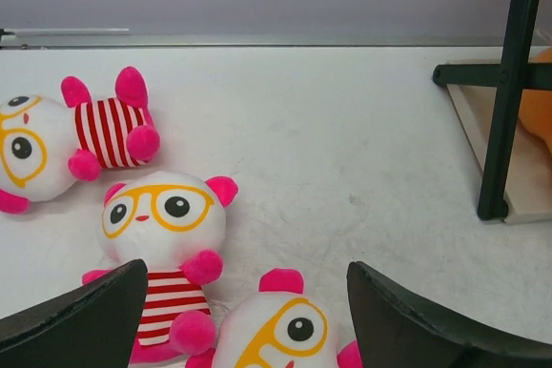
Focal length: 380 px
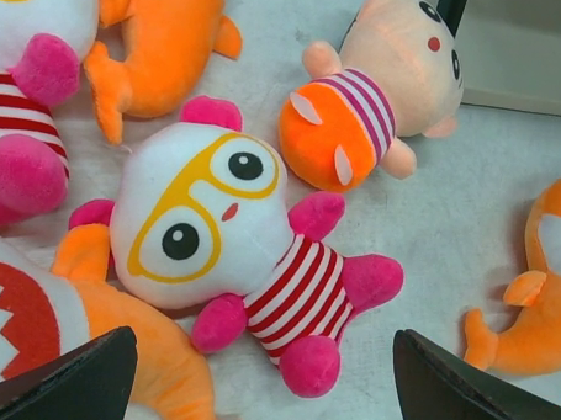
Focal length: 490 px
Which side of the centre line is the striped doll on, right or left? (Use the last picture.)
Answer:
Right.
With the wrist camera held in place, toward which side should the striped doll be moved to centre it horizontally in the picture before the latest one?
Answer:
Right.
